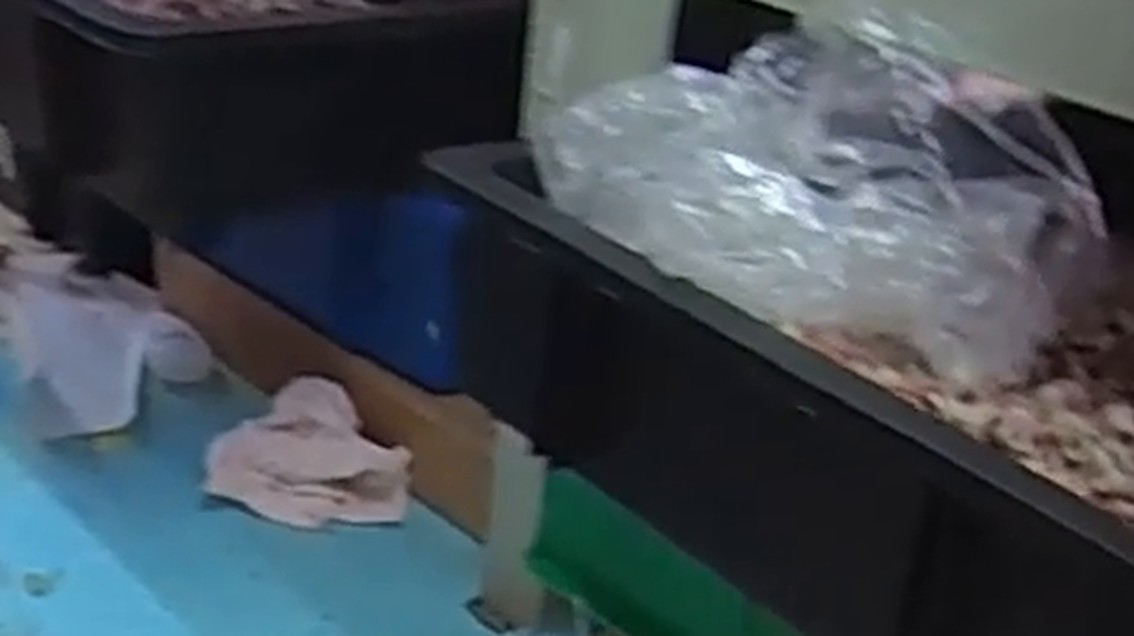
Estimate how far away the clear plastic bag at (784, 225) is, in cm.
48.6
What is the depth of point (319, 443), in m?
0.728
